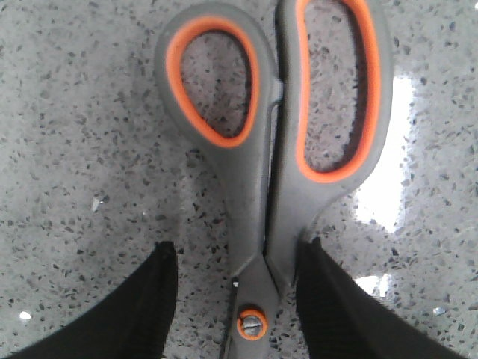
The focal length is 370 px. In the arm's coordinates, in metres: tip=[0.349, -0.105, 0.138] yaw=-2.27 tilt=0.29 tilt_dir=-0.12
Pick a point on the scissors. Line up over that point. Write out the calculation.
Scissors: at (248, 179)
Where the gripper would land: (243, 255)
Offset right in the image ~ 0.000 m
Offset up in the image ~ 0.026 m
Image right, in the arm's axes = (cos(yaw), sin(yaw)) = (cos(-2.27), sin(-2.27)) = (-0.644, -0.765)
Image up, in the arm's axes = (-sin(yaw), cos(yaw)) = (0.765, -0.644)
Move = offset right * image right + offset up * image up = 0.000 * (-0.644, -0.765) + 0.026 * (0.765, -0.644) = (0.020, -0.017) m
Goal = tip + move = (0.349, -0.105) + (0.020, -0.017) = (0.369, -0.122) m
Distance to move = sqrt(0.020**2 + (-0.017)**2) = 0.026 m
Lined up to begin with (within 0.02 m)? 0.026 >= 0.02, so no
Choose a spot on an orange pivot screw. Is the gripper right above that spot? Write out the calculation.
Orange pivot screw: at (252, 324)
Where the gripper would land: (243, 255)
Offset right in the image ~ 0.004 m
Offset up in the image ~ -0.024 m
Image right, in the arm's axes = (cos(yaw), sin(yaw)) = (cos(-2.27), sin(-2.27)) = (-0.644, -0.765)
Image up, in the arm's axes = (-sin(yaw), cos(yaw)) = (0.765, -0.644)
Move = offset right * image right + offset up * image up = 0.004 * (-0.644, -0.765) + (-0.024) * (0.765, -0.644) = (-0.021, 0.012) m
Goal = tip + move = (0.349, -0.105) + (-0.021, 0.012) = (0.328, -0.093) m
Distance to move = sqrt((-0.021)**2 + 0.012**2) = 0.024 m
Lined up (within 0.02 m)? 0.024 >= 0.02, so no
